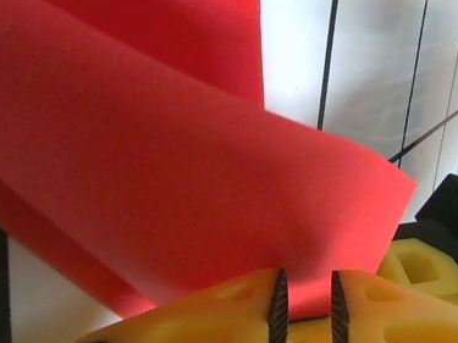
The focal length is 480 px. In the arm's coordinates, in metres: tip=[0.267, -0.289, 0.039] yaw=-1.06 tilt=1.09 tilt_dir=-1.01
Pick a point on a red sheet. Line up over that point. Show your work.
Red sheet: at (89, 87)
Spot straight below the gripper: (191, 244)
Offset right in the picture ≈ -0.020 m
Offset up in the picture ≈ 0.044 m
Picture right, in the arm's axes = (cos(yaw), sin(yaw)) = (cos(-1.06), sin(-1.06)) = (0.489, -0.872)
Picture up, in the arm's axes = (-sin(yaw), cos(yaw)) = (0.872, 0.489)
Move = offset right · picture right + offset up · picture up = -0.020 · (0.489, -0.872) + 0.044 · (0.872, 0.489) = (0.029, 0.039) m
New position = tip + move = (0.267, -0.289) + (0.029, 0.039) = (0.296, -0.250) m
Length of the move = √(0.029² + 0.039²) = 0.049 m
Already lined up (within 0.02 m)? 0.049 ≥ 0.02, so no
